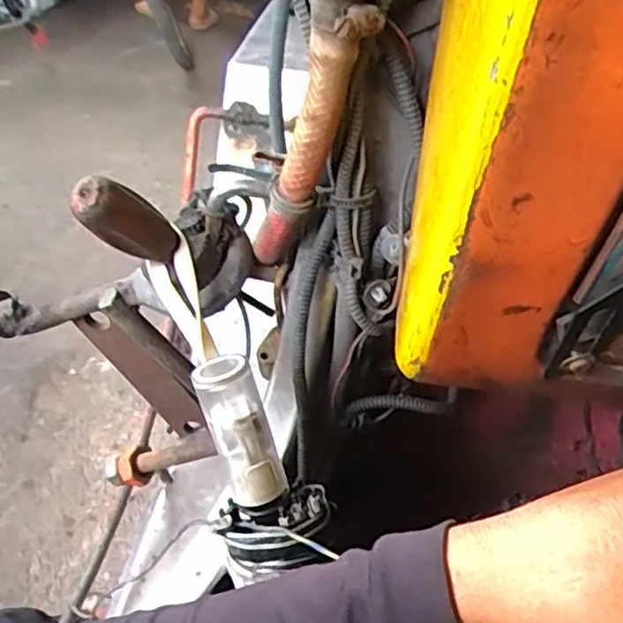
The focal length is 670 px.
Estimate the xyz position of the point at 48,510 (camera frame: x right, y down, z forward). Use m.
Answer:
(-0.518, 0.391, 1.308)

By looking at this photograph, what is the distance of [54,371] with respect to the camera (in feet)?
5.453

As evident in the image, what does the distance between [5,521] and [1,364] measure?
1.751 ft

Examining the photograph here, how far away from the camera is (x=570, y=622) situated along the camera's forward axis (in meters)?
0.173

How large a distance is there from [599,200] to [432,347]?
8.5 cm

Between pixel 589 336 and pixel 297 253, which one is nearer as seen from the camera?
pixel 589 336

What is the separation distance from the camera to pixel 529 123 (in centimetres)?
17.0

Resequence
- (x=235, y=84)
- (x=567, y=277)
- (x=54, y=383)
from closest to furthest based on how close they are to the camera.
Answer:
(x=567, y=277) < (x=235, y=84) < (x=54, y=383)

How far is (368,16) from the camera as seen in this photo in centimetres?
26.4

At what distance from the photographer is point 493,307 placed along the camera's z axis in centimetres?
22.8

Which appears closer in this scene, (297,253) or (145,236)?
(145,236)

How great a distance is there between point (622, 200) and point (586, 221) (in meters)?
0.011

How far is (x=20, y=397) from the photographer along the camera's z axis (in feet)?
5.307

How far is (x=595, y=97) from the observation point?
6.38 inches

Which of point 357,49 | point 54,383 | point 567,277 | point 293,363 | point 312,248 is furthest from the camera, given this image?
point 54,383

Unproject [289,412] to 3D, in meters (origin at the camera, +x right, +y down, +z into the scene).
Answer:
(-0.014, 0.064, 0.420)

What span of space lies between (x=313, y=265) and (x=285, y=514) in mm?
141

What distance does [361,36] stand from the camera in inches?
10.64

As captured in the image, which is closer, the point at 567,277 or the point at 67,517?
the point at 567,277

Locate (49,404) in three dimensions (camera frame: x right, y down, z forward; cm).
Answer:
(-61.5, 21.9, 156.4)

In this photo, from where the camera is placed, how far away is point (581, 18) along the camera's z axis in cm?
14.8

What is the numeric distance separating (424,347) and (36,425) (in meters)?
1.404

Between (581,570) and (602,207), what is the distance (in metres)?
0.100
